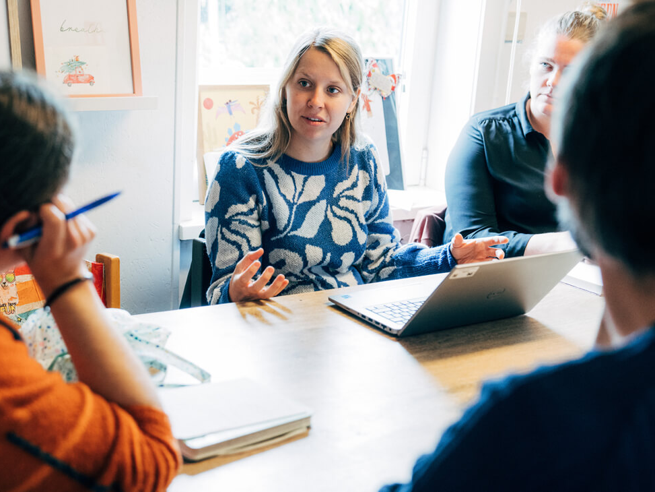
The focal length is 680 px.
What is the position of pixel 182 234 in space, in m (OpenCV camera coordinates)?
(-0.54, -0.04, 2.48)

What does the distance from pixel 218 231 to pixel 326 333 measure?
0.51 m

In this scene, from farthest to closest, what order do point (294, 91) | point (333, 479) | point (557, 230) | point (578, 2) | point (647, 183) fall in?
1. point (578, 2)
2. point (557, 230)
3. point (294, 91)
4. point (333, 479)
5. point (647, 183)

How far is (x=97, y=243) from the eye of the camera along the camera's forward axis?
7.60 ft

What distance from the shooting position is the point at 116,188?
2300 millimetres

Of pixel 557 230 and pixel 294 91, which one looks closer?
pixel 294 91

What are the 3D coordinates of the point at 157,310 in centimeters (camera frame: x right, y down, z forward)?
(-64, 24, 252)

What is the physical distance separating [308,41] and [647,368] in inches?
56.3

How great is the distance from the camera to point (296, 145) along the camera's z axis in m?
1.85

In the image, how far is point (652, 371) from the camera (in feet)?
1.81

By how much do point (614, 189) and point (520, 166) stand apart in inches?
66.4

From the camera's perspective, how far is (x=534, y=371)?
0.60 meters

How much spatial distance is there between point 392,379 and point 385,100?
204 cm

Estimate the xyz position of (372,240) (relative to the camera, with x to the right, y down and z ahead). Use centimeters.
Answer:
(13, -2, 198)

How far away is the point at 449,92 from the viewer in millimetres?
3156

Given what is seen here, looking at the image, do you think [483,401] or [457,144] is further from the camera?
[457,144]

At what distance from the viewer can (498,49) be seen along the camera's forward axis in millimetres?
2991

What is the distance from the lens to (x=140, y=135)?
7.57 ft

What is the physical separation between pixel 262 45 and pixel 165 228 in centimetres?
87

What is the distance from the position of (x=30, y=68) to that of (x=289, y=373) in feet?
4.57

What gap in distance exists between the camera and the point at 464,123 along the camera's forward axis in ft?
10.3

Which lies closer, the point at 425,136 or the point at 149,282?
the point at 149,282

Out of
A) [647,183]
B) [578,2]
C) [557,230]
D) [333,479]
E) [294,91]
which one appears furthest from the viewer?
[578,2]
